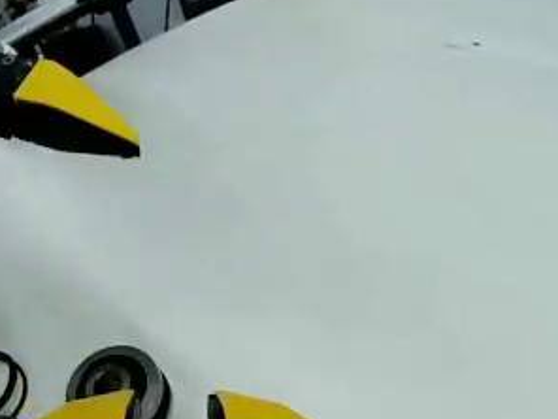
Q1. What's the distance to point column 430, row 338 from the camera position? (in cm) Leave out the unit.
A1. 15.8

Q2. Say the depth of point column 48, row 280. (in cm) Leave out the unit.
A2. 20.9

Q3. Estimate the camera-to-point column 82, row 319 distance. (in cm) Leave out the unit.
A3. 18.5

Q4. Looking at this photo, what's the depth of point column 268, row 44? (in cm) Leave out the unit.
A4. 46.3

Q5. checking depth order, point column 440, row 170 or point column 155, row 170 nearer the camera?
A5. point column 440, row 170

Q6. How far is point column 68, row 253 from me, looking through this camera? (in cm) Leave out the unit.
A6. 22.5

